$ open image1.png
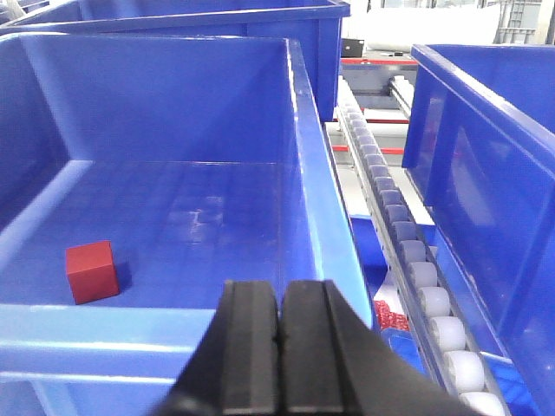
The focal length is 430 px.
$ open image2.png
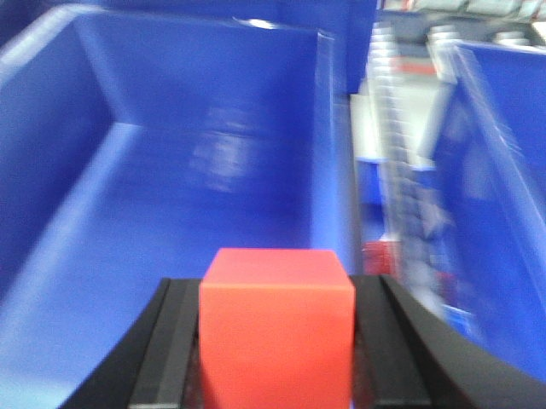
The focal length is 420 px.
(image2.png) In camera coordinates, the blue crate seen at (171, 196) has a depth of 54.4 cm.
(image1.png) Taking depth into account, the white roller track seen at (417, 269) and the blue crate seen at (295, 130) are 23.2 cm apart.
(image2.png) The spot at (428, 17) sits 99.8 cm from the camera.
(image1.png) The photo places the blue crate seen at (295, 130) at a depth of 27.1 cm.
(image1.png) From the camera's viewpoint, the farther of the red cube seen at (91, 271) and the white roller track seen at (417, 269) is the white roller track.
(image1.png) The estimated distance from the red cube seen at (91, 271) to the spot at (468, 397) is 30.3 cm.
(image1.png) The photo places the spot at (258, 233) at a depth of 45.6 cm.
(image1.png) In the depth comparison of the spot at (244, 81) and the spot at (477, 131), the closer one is the spot at (477, 131).
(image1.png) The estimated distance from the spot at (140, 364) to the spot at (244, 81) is 45.5 cm.
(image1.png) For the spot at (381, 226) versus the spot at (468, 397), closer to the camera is the spot at (468, 397).
